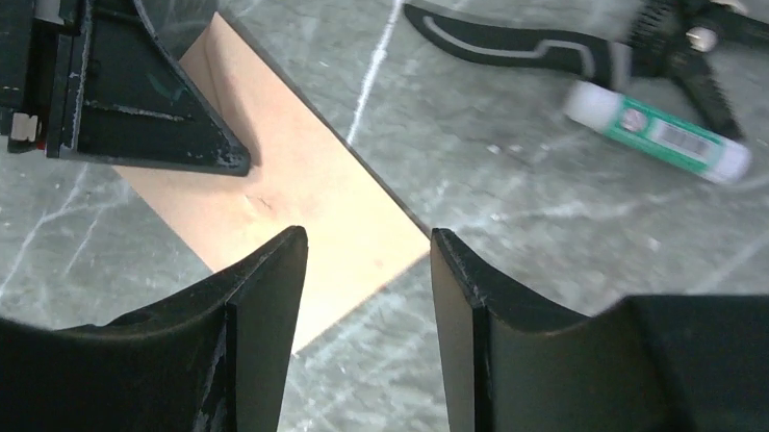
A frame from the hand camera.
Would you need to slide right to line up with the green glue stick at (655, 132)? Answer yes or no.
yes

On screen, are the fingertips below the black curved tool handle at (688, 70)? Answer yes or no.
Yes.

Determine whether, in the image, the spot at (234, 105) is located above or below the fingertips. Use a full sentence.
In the image, the spot at (234, 105) is above the fingertips.

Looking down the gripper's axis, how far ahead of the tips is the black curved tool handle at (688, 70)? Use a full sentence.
Along the gripper's pointing direction, the black curved tool handle at (688, 70) lies ahead of the fingertips by 82 mm.

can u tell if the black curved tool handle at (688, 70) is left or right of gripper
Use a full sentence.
With respect to the fingers, the black curved tool handle at (688, 70) is located on the right.

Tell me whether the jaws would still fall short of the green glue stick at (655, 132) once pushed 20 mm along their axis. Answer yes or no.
yes

